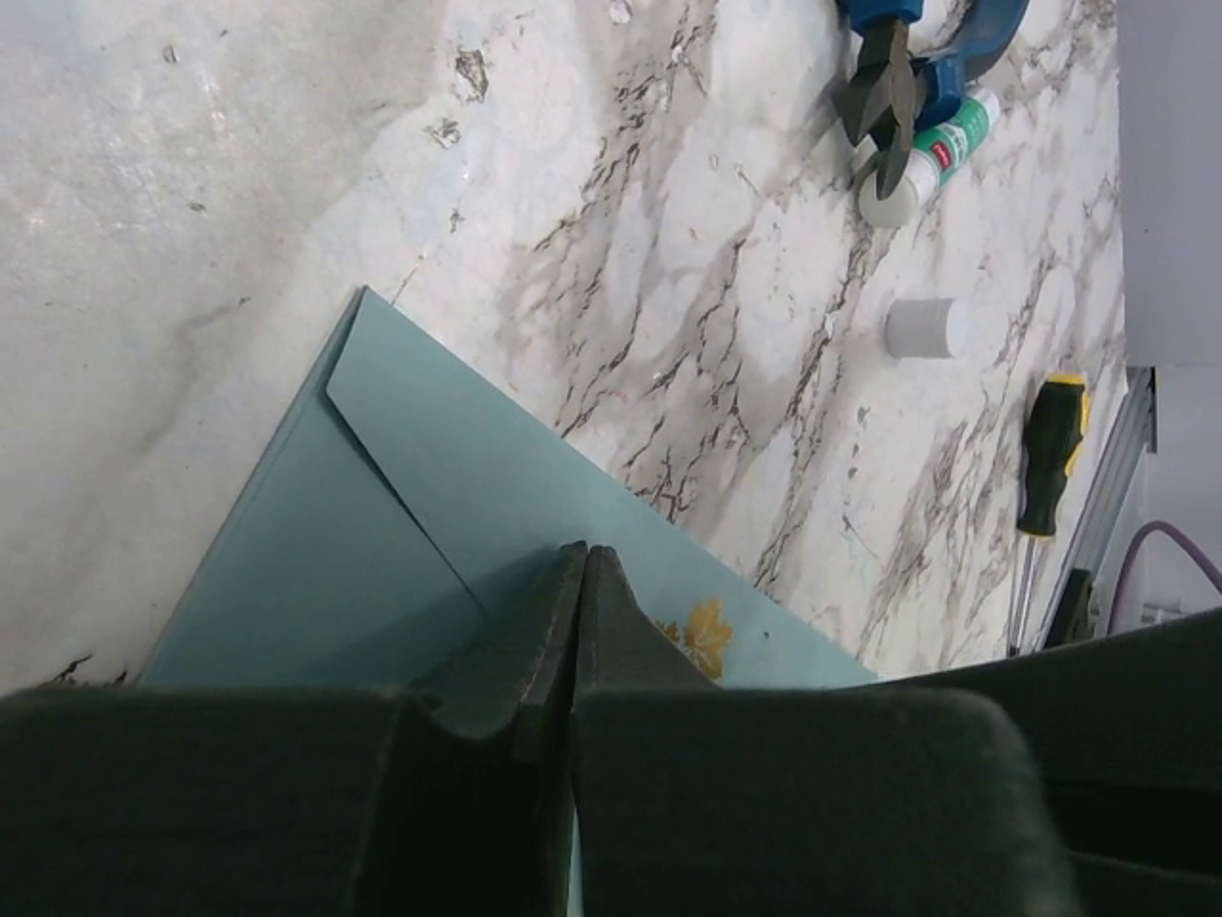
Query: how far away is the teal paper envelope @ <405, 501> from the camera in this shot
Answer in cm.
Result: Around 12.5 cm.
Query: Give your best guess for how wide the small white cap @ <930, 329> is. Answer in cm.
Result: The small white cap @ <930, 329>: about 1.9 cm.
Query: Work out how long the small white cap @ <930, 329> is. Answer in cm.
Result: I make the small white cap @ <930, 329> about 2.7 cm.
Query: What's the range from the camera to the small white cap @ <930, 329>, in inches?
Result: Looks like 9.6 in.
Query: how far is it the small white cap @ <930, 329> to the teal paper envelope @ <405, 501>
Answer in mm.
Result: Looks like 188 mm.
